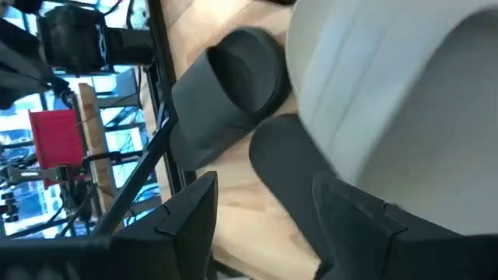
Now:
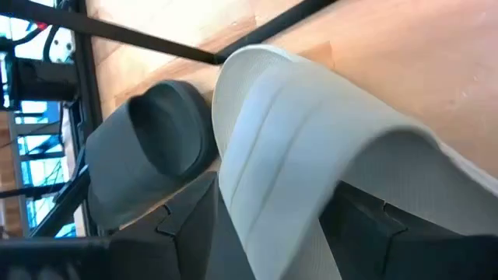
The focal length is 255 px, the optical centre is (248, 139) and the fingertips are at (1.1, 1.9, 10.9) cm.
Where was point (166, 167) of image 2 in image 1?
[244, 106]
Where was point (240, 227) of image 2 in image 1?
[323, 135]
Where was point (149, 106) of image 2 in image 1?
[224, 54]
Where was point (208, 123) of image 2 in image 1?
[281, 61]
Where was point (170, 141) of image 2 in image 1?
[245, 84]
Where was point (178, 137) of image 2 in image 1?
[253, 79]
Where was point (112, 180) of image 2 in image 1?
[198, 118]
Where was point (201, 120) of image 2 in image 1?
[276, 58]
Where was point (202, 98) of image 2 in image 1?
[274, 40]
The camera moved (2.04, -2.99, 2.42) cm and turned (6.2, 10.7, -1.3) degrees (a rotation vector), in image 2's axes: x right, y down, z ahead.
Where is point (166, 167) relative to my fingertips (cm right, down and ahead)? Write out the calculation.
In image 1: (244, 106)
Lens distortion: small
Without the rotation = (244, 106) rotated by (-6.2, -10.7, 1.3) degrees = (196, 133)
Parallax in y = 133 − 167 = -34 px
Pixels from centre = 133 − 139 = -6 px
Depth = (focal length × move down − pixels from centre × move ahead) ÷ parallax = (255 × (-2.99) − (-6) × 2.42) ÷ (-34) = (-762.45 − (-14.52)) ÷ (-34) = -747.93 ÷ (-34) = 22.0 cm
Right of the camera = (x − centre x) × depth ÷ focal length = (166 − 248) × 22.0 ÷ 255 = -7.1 cm
Down from the camera = (y − centre y) × depth ÷ focal length = (167 − 139) × 22.0 ÷ 255 = 2.4 cm
Offset = (right, down, depth) − fingertips = (-7.1, 2.4, 22.0) − (1.1, 1.9, 10.9) = (-8.2, 0.5, 11.1) cm
Would the fingertips close on that exact spot? no
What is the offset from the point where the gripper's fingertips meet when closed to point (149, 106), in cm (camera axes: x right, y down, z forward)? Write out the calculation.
In image 1: (224, 54)
Lens distortion: small
Without the rotation = (224, 54) rotated by (-6.2, -10.7, 1.3) degrees = (178, 80)
Parallax in x = 178 − 149 = 29 px
Pixels from centre = 178 − 248 = -70 px
Depth = (focal length × move right − pixels from centre × move ahead) ÷ parallax = (255 × 2.04 − (-70) × 2.42) ÷ 29 = (520.2 − (-169.4)) ÷ 29 = 689.6 ÷ 29 = 23.8 cm
Right of the camera = (x − centre x) × depth ÷ focal length = (149 − 248) × 23.8 ÷ 255 = -9.2 cm
Down from the camera = (y − centre y) × depth ÷ focal length = (106 − 139) × 23.8 ÷ 255 = -3.1 cm
Offset = (right, down, depth) − fingertips = (-9.2, -3.1, 23.8) − (1.1, 1.9, 10.9) = (-10.3, -5.0, 12.9) cm
Would the fingertips close on that exact spot? no
